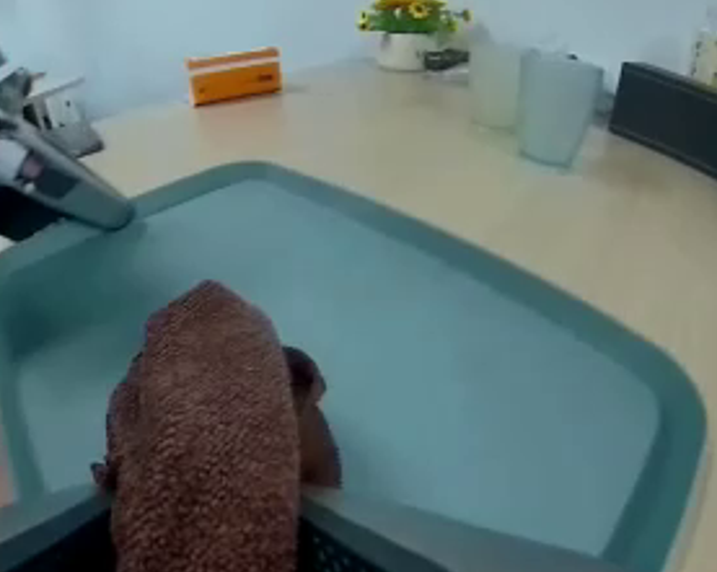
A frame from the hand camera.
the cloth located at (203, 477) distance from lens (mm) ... 71
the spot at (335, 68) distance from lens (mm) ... 824
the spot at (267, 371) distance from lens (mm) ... 94
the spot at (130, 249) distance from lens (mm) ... 229
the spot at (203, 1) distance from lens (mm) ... 1185
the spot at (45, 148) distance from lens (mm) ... 172
